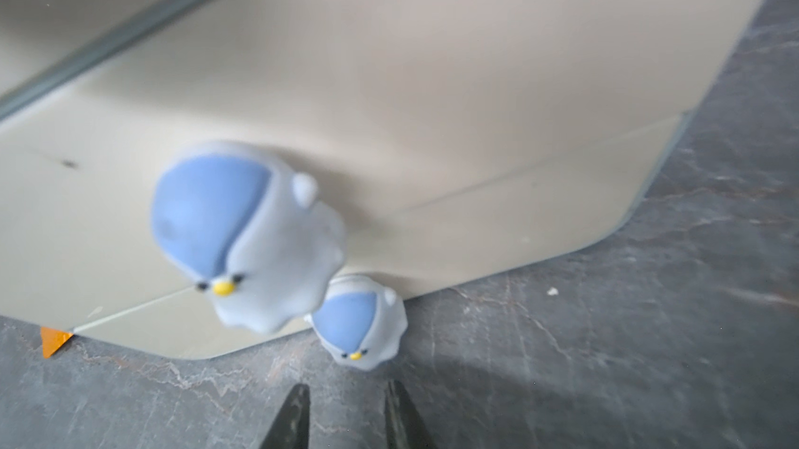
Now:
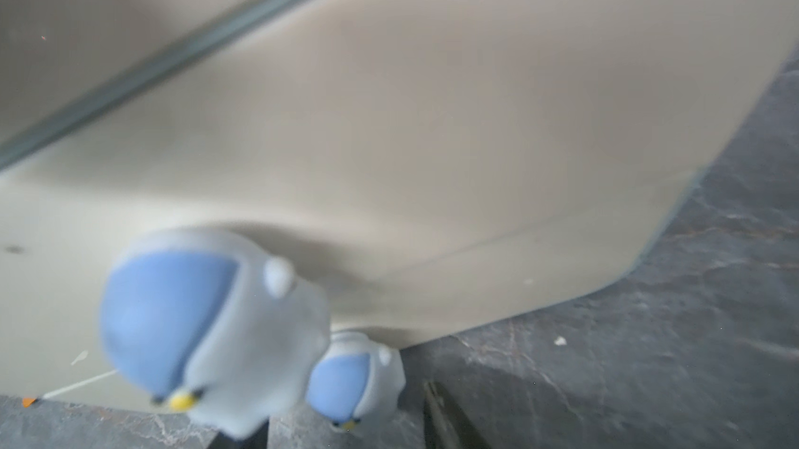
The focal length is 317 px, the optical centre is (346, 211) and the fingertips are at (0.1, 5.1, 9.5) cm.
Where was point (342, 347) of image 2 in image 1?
[351, 285]
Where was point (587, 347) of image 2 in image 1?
[577, 296]
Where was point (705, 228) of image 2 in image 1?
[694, 188]
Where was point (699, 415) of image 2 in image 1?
[675, 352]
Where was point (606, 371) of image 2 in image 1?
[594, 317]
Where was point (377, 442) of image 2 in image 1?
[380, 383]
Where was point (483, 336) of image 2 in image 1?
[480, 289]
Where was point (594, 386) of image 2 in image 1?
[582, 330]
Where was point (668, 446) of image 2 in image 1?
[646, 379]
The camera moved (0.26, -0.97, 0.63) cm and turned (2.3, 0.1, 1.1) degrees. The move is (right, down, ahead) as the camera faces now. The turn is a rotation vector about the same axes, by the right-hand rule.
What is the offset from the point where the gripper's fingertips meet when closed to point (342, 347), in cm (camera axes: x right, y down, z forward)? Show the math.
Match in image 1: (351, 285)
Lens distortion: small, but non-square pixels can throw off triangulation
Estimated depth ~ 8.2 cm
Right of the camera ~ -0.1 cm
Down from the camera ~ 3.3 cm
From the fingertips = (right, down, depth) - fingertips = (-0.1, 3.3, 8.2) - (0.1, 5.1, 9.5) = (-0.2, -1.8, -1.3) cm
Between the fingers? no
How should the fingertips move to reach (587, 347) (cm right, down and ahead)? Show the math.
Match in image 1: (577, 296)
Lens distortion: small, but non-square pixels can throw off triangulation
Estimated depth ~ 9.5 cm
Right of the camera ~ 7.2 cm
Down from the camera ~ 3.8 cm
From the fingertips = (right, down, depth) - fingertips = (7.2, 3.8, 9.5) - (0.1, 5.1, 9.5) = (7.1, -1.3, 0.0) cm
Between the fingers? no
